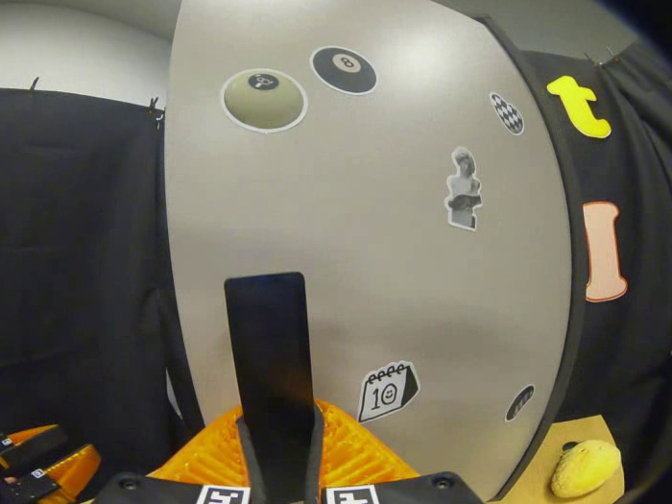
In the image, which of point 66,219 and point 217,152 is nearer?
point 217,152

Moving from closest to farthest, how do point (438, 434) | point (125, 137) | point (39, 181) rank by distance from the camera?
point (438, 434) → point (39, 181) → point (125, 137)

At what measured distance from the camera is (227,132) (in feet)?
0.455

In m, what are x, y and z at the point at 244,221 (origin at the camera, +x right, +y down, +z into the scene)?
(-0.043, -0.017, 0.140)

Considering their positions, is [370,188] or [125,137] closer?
[370,188]

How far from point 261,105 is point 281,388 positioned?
0.159 metres

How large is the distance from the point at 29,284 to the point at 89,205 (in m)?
0.145

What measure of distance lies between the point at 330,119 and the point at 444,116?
0.302 feet

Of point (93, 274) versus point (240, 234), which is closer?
point (240, 234)

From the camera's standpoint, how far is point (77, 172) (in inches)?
11.49

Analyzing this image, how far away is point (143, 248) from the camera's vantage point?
1.171 feet

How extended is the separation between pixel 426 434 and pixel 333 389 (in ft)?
0.290

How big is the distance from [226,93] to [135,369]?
0.352m

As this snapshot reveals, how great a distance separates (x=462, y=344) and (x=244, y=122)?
198 mm

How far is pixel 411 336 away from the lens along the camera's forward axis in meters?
0.167

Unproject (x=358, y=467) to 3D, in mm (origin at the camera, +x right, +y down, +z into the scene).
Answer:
(11, 80, 79)

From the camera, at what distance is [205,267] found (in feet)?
0.419

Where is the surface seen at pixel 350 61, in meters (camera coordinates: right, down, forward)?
(0.017, -0.147, 0.173)

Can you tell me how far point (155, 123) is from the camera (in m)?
0.425

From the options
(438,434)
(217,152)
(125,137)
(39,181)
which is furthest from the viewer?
(125,137)

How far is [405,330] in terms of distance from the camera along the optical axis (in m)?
0.166

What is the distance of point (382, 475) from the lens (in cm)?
7.4

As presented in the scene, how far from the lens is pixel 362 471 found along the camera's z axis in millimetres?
76
